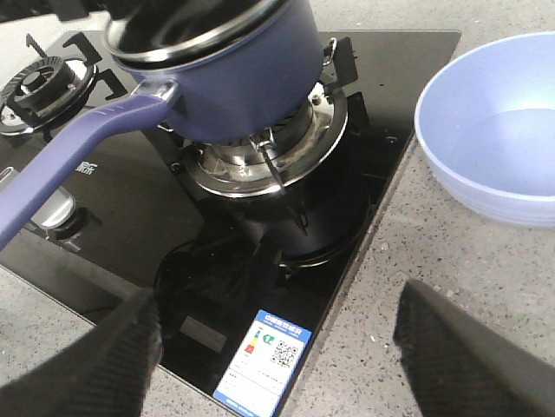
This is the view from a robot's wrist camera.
pixel x=301, y=154 vs pixel x=379, y=269 closest ... Pixel x=379, y=269.
Euclidean distance pixel x=379, y=269 to pixel x=346, y=148 ... 0.126 m.
pixel x=303, y=116 z-depth ... 0.391 m.
pixel x=346, y=148 rearward offset from pixel x=402, y=245 ... 0.073 m.
sensor-to-pixel x=230, y=262 distance ... 0.357 m.
camera-to-pixel x=492, y=183 distance ... 0.313 m.
Distance (pixel x=303, y=116, pixel x=492, y=183) ... 0.168 m.
